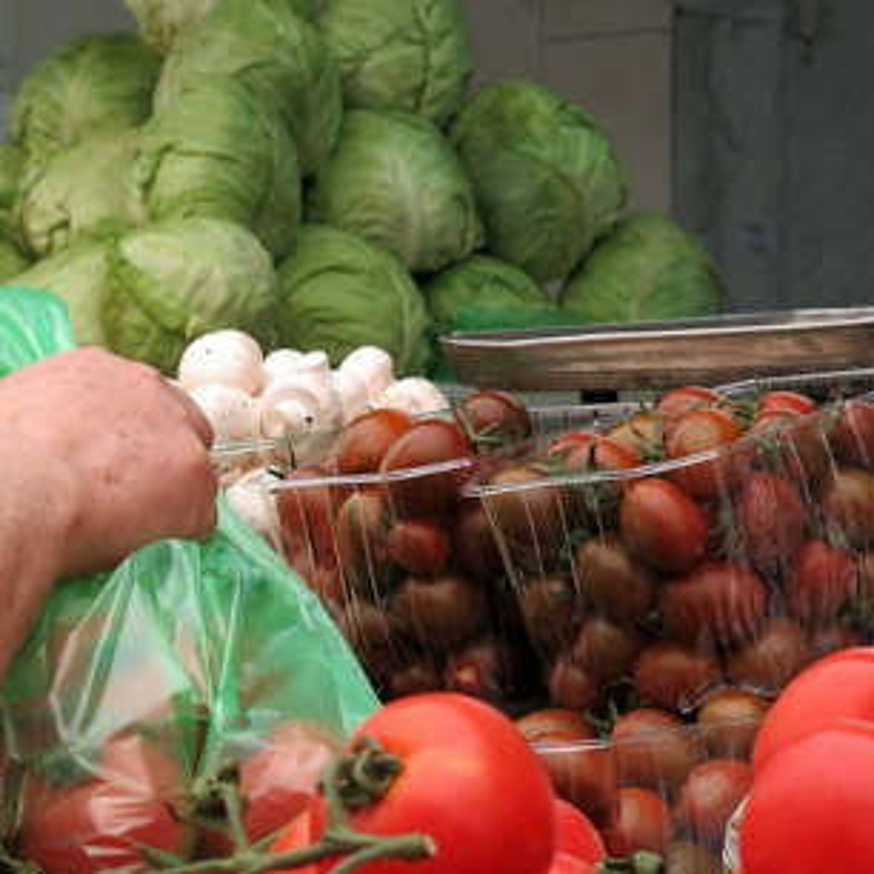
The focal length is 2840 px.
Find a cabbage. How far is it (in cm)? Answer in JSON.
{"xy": [538, 175], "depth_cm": 261.6}
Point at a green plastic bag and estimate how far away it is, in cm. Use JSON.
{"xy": [121, 678], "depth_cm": 112.2}
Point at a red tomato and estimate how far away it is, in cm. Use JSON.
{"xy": [432, 806], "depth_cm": 87.5}
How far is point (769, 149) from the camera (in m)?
2.819
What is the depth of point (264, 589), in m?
1.170
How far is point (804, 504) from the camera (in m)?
1.281
